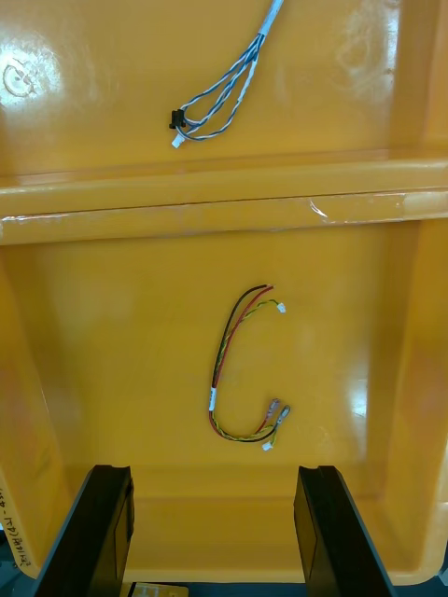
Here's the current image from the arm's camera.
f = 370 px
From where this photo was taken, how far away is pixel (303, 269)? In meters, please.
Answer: 0.268 m
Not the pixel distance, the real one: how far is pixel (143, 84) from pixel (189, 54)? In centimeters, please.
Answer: 3.4 cm
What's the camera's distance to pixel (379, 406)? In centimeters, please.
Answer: 30.9 cm
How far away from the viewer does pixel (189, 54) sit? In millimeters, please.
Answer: 222 mm
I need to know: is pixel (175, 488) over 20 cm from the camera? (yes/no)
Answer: yes
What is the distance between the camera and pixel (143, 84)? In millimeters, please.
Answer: 229 mm
